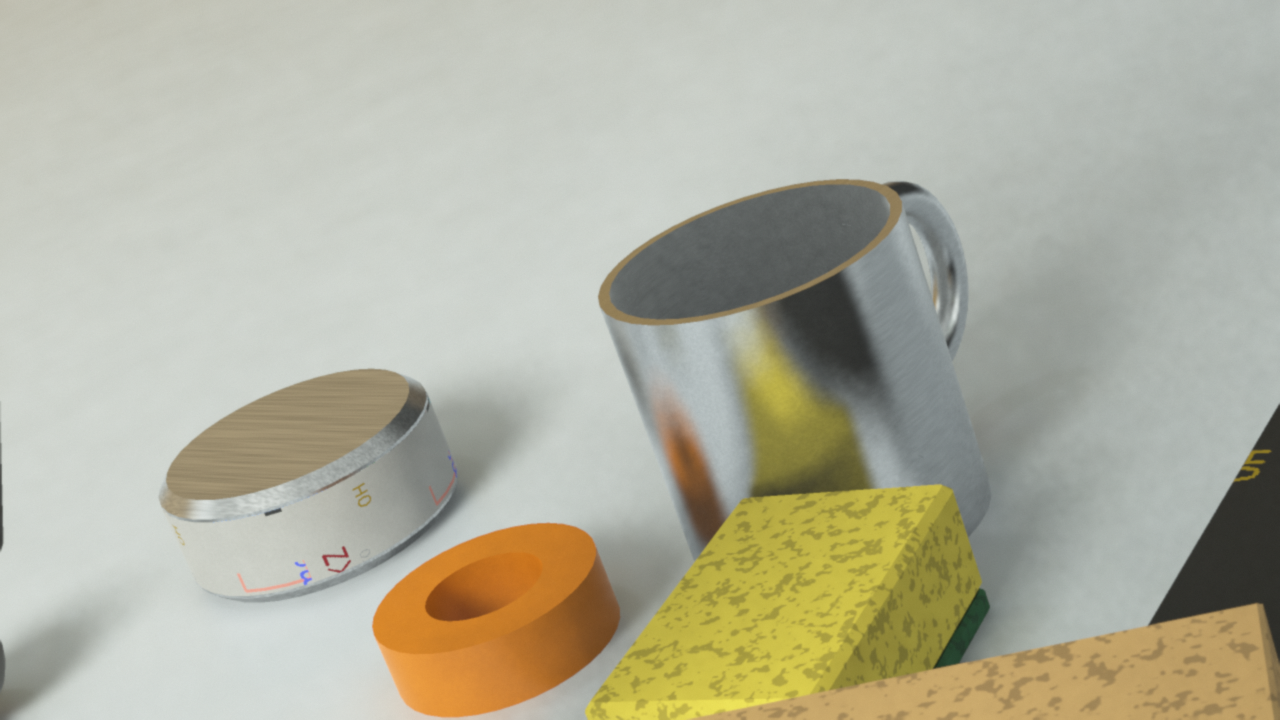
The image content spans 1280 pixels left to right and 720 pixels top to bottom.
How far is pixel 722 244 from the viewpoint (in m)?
0.632

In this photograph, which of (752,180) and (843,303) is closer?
(843,303)

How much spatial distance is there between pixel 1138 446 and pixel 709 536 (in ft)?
0.366

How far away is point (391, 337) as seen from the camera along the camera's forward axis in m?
0.871

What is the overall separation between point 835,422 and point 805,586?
56 millimetres

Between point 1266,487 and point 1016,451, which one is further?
point 1016,451

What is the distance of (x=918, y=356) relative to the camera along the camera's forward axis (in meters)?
0.581

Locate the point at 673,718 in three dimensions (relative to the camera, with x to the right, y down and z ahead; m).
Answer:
(0.007, 0.075, 0.503)

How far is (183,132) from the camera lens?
126.6 centimetres

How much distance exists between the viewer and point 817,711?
38.2cm

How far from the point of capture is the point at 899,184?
0.633 meters

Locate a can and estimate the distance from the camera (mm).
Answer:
[309, 485], 682 mm

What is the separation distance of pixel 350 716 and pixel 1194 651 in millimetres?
306

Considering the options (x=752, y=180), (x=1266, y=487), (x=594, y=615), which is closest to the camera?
(x=1266, y=487)

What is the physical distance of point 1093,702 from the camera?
35.8 centimetres

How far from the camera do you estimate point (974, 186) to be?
814 millimetres

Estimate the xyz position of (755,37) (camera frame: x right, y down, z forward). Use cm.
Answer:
(5.1, -14.2, 106.7)

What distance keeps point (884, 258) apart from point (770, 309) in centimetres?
3.2
